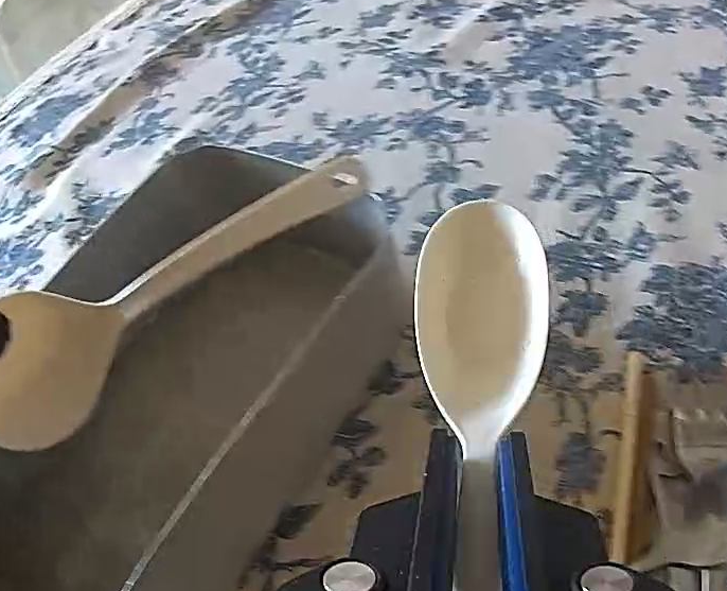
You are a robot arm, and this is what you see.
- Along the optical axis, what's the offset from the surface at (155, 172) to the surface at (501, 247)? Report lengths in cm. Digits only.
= -12.0
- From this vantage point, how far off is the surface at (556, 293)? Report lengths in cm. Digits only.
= 26.0
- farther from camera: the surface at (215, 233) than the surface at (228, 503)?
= Yes.
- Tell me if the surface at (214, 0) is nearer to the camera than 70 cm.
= Yes.
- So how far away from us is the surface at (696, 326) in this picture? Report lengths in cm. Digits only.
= 23.5
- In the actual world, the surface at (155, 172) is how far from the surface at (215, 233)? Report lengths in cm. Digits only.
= 7.2
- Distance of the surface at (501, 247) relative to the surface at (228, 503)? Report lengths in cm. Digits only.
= 11.3
